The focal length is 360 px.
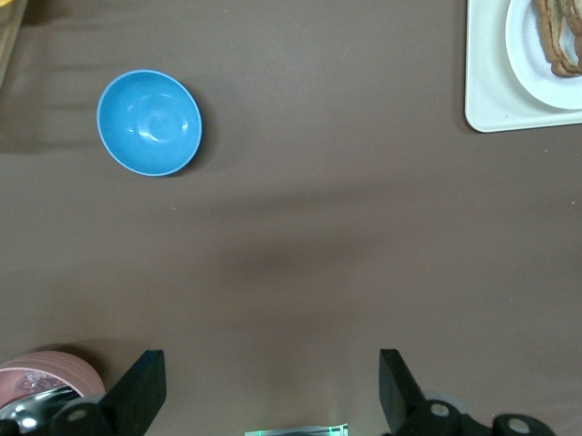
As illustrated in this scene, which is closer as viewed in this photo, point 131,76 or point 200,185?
point 131,76

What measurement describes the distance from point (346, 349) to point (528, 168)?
0.407 metres

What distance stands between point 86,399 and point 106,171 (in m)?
0.339

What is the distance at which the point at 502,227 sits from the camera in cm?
56.0

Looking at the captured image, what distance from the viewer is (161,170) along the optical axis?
1.644ft

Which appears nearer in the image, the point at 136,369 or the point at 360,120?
the point at 136,369

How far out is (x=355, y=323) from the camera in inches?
23.92

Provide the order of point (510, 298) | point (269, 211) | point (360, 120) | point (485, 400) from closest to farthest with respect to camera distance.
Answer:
point (360, 120), point (269, 211), point (510, 298), point (485, 400)

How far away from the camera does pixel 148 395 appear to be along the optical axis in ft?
0.442

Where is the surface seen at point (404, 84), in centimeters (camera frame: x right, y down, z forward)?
(15.9, -18.7, 50.5)

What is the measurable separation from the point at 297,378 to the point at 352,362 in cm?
10.2

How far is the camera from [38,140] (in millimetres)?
525

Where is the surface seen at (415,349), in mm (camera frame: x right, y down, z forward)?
(216, 228, 622)

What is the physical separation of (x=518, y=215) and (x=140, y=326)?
2.085 ft

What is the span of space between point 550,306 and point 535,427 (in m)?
0.632

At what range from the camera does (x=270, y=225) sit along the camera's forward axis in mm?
561

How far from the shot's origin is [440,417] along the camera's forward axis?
9.9cm

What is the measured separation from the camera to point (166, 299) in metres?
0.594

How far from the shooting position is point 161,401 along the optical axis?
0.146 m

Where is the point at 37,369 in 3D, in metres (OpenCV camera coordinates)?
(-0.366, 0.218, 0.524)

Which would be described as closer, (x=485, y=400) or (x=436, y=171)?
(x=436, y=171)

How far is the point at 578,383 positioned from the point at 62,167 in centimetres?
93.7

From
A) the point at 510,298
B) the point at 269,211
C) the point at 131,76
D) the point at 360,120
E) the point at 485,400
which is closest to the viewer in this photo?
the point at 131,76
